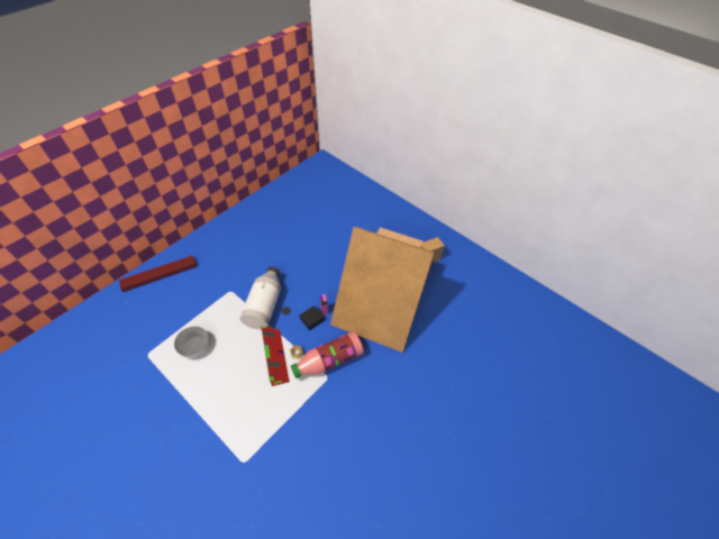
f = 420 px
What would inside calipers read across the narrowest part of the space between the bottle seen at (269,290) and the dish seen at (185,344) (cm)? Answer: 7.3 centimetres
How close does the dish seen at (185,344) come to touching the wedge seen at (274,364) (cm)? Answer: 11.4 centimetres
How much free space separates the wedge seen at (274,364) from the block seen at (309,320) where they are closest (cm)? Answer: 5.1 centimetres
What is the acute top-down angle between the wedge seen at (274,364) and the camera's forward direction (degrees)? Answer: 17 deg
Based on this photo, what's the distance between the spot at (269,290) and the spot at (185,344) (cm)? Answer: 21.6 centimetres
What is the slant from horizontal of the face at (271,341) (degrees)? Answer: 43 deg
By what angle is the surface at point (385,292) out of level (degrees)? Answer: 57 deg
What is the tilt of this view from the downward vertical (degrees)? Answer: 37 deg
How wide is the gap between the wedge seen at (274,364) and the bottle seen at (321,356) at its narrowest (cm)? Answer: 1.6 centimetres
